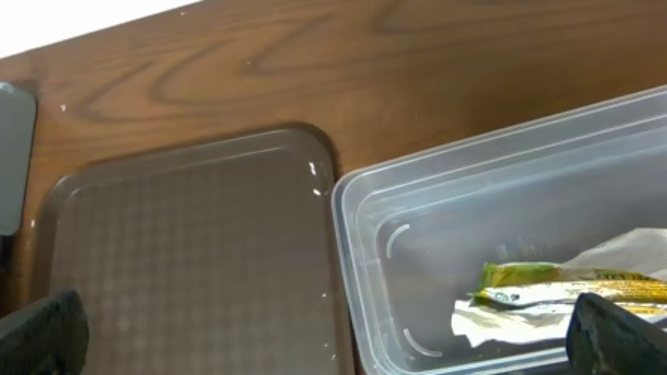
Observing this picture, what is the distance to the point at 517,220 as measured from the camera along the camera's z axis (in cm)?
37.8

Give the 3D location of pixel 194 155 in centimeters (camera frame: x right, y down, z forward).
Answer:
(-13.3, -3.1, 46.5)

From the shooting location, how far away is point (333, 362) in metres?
0.38

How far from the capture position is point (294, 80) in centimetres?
46.9

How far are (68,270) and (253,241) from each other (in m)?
0.19

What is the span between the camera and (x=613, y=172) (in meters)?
0.37

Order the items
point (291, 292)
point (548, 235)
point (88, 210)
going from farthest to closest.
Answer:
point (88, 210), point (291, 292), point (548, 235)

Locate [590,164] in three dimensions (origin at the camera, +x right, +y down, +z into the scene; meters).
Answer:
(0.195, -0.017, 0.373)

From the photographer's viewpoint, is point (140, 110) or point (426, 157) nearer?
point (426, 157)

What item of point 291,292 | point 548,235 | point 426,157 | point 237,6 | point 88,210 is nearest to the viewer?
point 426,157

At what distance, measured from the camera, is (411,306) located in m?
0.38

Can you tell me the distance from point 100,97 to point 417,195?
0.36m

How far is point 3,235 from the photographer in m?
0.47

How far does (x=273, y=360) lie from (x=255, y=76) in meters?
0.27

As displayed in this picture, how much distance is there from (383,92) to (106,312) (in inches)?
12.55

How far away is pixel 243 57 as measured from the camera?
19.38 inches

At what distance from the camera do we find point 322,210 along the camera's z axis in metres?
0.42

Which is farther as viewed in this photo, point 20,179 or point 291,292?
point 20,179

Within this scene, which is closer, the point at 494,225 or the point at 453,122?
the point at 494,225

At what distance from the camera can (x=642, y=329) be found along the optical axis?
80mm

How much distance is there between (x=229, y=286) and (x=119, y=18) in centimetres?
34.3

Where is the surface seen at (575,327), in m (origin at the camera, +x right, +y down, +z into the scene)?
(0.047, 0.027, 0.098)

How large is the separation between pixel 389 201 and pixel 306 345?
130mm
